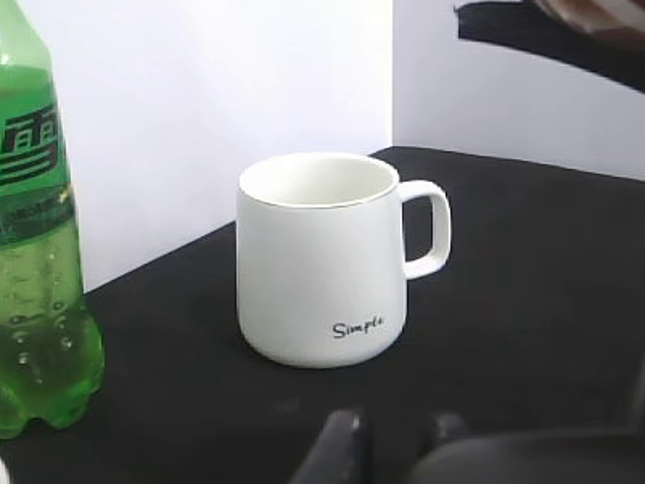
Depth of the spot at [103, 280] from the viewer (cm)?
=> ~50.5 cm
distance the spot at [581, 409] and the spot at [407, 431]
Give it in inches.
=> ~3.3 in
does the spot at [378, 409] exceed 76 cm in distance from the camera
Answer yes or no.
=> no
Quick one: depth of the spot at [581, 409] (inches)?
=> ~14.2 in
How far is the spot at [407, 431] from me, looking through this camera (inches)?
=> ~13.8 in
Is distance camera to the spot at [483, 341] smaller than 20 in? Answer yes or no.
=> yes
